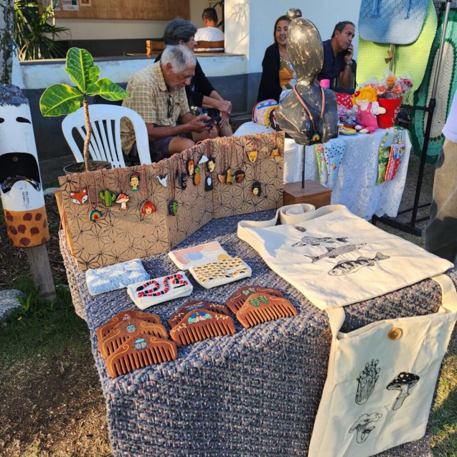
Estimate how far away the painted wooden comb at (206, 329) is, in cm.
95.8
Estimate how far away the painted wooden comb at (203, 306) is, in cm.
101.3
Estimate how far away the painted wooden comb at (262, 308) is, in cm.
101.2
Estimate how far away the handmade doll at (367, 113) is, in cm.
265.4
